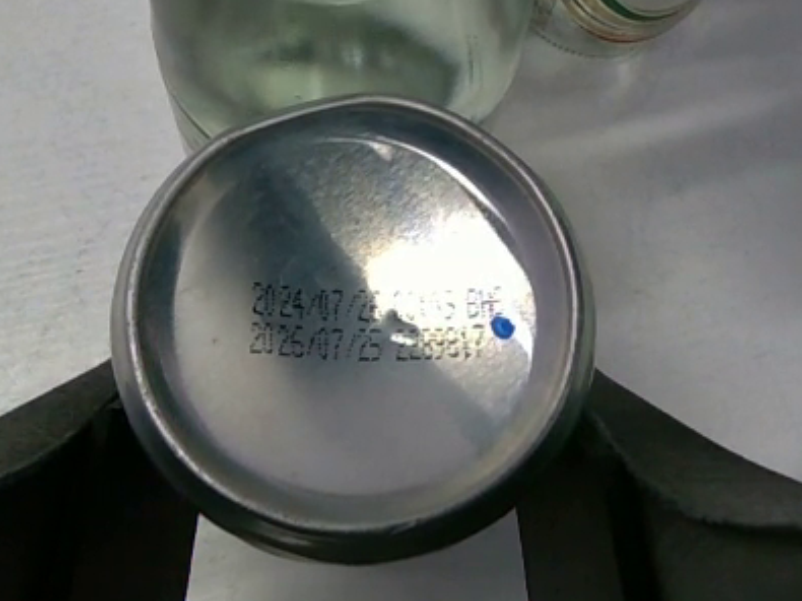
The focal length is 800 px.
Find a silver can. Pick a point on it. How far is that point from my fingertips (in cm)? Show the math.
Where the fingertips would meet: pixel (367, 325), depth ≈ 14.9 cm
Silver can: pixel (354, 338), depth ≈ 8.8 cm
Ahead = object depth - fingertip depth = 8.8 - 14.9 = -6.1 cm
Right of the fingertips ≈ 0.1 cm
Down from the fingertips ≈ -0.6 cm
Total distance = √(ahead² + right² + down²) = √((-6.1)² + 0.1² + (-0.6)²) = 6.1 cm
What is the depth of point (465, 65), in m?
0.121
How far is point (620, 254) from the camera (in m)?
0.238
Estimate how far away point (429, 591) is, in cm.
19.8
